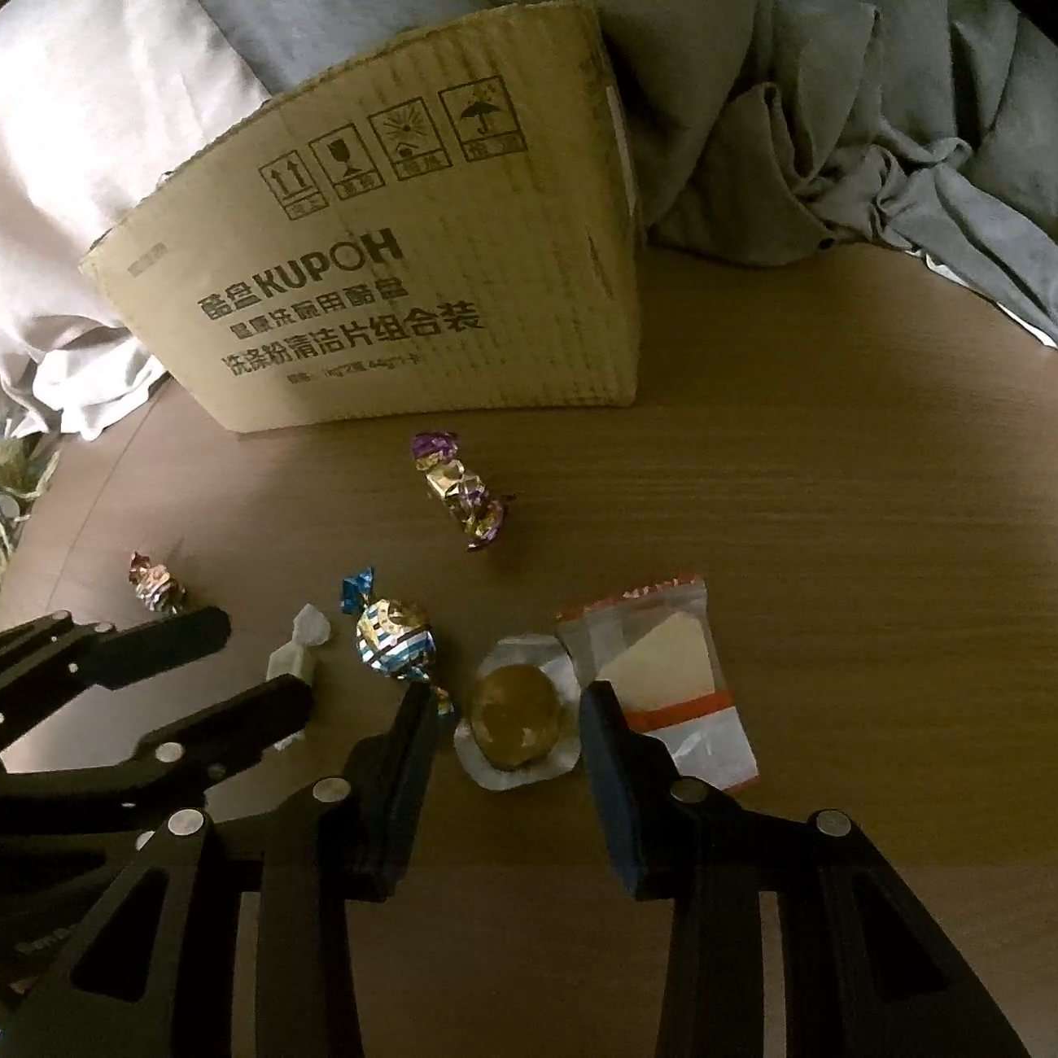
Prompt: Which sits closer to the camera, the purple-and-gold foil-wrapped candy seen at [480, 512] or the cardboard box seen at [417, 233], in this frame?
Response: Closer: the cardboard box

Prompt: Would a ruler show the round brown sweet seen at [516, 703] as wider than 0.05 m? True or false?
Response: false

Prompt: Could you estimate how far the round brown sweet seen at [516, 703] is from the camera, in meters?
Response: About 0.129 m from the camera.

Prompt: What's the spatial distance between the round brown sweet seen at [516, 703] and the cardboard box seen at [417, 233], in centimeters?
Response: Somewhere around 14.0 cm.

